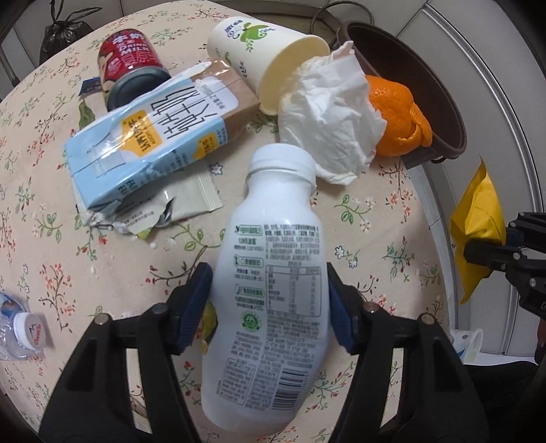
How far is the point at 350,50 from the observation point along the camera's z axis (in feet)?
0.332

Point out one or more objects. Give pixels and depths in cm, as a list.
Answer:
- crumpled tissue (334,116): 10.0 cm
- table (375,239): 15.2 cm
- white plastic bottle (273,290): 8.8 cm
- tipped paper cup (263,58): 9.8 cm
- red can (131,65): 8.7 cm
- blue carton (150,143): 9.6 cm

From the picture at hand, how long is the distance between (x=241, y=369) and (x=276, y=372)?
0.054ft

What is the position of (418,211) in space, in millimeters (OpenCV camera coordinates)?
(154, -3, 169)

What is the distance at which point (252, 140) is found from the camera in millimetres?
146

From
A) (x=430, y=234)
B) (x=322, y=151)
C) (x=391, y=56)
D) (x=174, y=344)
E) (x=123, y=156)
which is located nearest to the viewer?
(x=174, y=344)

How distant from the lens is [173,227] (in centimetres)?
12.3

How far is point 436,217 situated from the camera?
0.529 m

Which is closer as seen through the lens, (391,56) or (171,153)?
(171,153)

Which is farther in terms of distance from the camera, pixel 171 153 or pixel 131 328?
pixel 171 153

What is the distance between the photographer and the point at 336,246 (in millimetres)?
144

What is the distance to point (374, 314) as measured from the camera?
6.9cm

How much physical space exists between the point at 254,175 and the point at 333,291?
0.072m

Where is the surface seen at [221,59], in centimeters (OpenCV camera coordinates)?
(-3.2, -11.5, 12.1)

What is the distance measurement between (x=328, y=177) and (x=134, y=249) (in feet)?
0.442

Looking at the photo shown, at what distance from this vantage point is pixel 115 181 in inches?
3.38

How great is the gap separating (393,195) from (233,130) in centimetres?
14.9

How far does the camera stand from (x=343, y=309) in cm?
7.7
